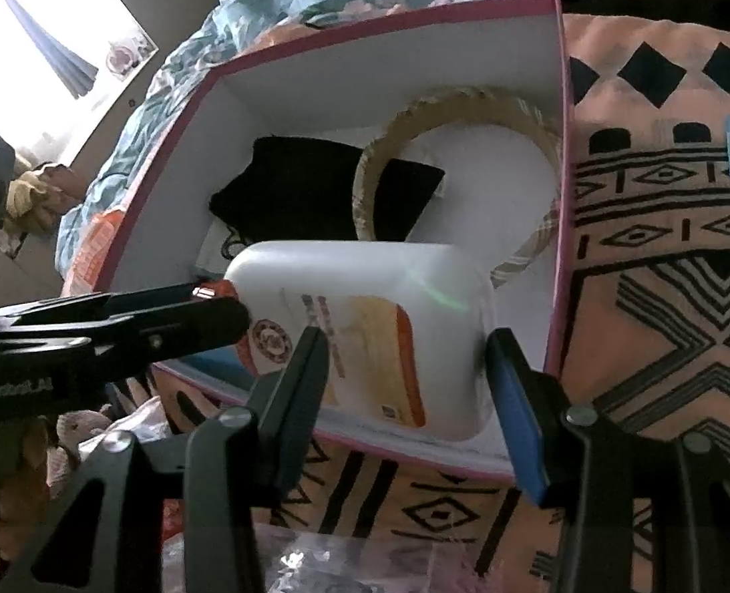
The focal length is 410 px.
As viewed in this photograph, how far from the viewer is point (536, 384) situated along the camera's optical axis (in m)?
0.088

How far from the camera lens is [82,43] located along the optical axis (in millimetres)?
1648

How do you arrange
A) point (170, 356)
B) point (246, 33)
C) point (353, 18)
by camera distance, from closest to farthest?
point (170, 356)
point (353, 18)
point (246, 33)

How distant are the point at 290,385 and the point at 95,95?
2.680 m

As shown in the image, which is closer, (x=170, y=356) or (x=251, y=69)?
(x=170, y=356)

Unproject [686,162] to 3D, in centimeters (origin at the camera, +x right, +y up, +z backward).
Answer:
(21.0, 8.0, -19.7)

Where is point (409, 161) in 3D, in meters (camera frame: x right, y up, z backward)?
(0.030, 0.093, -0.270)

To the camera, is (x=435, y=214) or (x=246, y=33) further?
(x=246, y=33)

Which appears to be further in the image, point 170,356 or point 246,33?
point 246,33

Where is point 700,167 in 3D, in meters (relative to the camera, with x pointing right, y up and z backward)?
(0.218, 0.076, -0.191)

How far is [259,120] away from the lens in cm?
36.1

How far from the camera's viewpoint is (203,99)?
1.001 feet

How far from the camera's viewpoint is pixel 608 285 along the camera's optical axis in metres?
0.202

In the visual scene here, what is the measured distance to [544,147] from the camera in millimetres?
238

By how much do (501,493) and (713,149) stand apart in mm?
258

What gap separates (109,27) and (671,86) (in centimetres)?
272.9

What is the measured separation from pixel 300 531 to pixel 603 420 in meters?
0.222

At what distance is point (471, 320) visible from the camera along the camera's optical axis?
10.5cm

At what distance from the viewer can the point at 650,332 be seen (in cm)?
18.2

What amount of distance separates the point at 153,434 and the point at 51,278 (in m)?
2.015

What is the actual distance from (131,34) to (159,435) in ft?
8.312

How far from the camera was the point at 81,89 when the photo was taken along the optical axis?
1.772 meters

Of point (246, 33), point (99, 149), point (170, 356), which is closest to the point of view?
point (170, 356)
